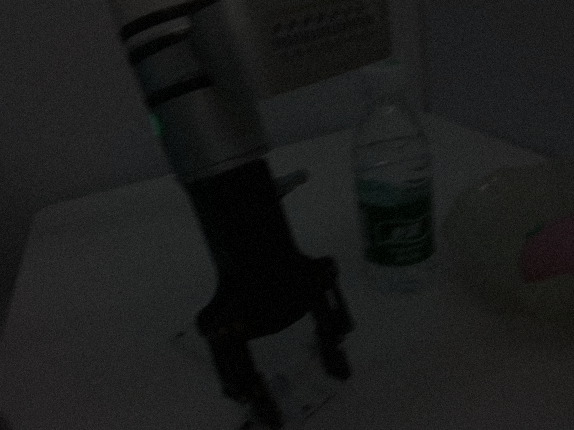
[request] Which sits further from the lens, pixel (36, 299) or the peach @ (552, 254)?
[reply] Pixel (36, 299)
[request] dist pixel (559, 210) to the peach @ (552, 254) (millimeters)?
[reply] Roughly 113mm
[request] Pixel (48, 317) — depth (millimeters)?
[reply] Roughly 498mm
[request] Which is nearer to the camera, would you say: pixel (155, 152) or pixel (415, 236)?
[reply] Pixel (415, 236)
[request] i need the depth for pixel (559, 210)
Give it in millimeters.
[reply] Roughly 476mm
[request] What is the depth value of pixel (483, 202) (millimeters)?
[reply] Roughly 467mm
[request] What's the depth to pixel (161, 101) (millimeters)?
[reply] Roughly 262mm
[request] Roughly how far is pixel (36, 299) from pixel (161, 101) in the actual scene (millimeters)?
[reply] Roughly 350mm
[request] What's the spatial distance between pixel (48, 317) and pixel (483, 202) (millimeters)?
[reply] Roughly 392mm
